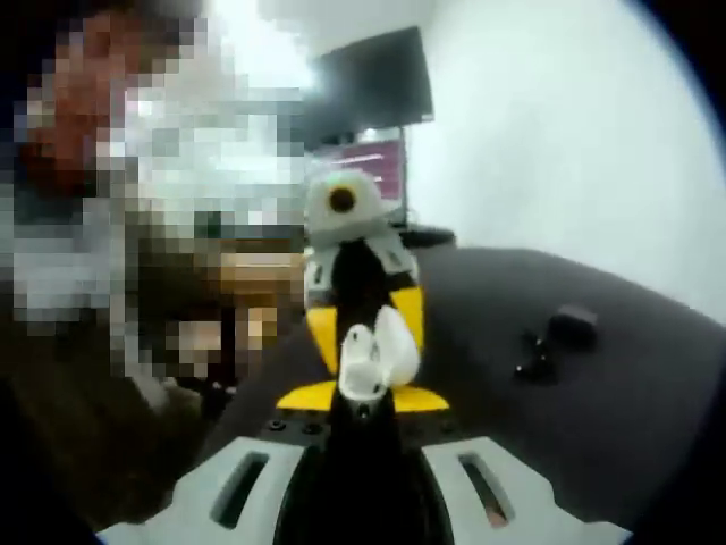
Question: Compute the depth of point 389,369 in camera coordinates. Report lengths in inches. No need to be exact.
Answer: 4 in

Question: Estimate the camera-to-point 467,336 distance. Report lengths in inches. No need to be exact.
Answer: 8 in

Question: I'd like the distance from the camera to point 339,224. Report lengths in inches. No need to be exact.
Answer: 8 in

